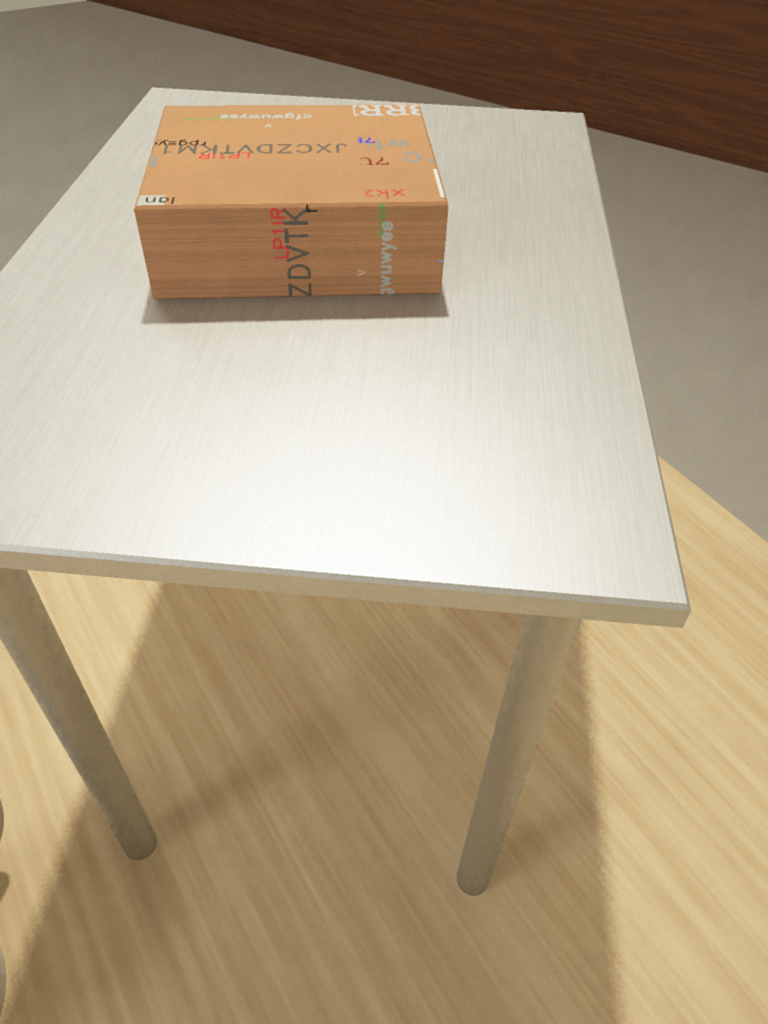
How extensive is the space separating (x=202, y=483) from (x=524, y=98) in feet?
10.572

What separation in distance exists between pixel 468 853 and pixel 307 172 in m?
0.260

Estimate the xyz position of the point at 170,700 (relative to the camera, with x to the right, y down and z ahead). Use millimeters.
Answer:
(-111, 98, 410)

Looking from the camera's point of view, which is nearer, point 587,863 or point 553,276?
point 553,276

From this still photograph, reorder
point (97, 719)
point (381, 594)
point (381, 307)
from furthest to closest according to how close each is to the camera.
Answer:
point (97, 719)
point (381, 307)
point (381, 594)

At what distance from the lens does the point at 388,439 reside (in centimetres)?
19.0

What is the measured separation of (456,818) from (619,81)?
2.981 m

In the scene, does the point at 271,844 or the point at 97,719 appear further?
the point at 271,844

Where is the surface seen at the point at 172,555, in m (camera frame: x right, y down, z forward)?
(-0.044, 0.009, 0.164)

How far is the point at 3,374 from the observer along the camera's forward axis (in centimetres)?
20.4

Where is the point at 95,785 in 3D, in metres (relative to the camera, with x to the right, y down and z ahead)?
(-0.109, 0.103, 0.297)

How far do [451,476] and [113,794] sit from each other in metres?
0.210

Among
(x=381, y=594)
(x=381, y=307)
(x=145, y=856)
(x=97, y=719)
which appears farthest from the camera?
(x=145, y=856)

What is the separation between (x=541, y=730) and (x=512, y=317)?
0.409ft

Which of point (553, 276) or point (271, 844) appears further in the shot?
point (271, 844)

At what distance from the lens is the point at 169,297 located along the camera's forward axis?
0.228m

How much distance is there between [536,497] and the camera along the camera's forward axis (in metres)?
0.178

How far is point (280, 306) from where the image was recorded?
229 mm

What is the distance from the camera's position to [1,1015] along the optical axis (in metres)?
0.313

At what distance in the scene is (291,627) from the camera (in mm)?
443

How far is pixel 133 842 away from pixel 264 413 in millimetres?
234

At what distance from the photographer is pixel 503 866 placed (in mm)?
356

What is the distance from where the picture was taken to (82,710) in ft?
0.869
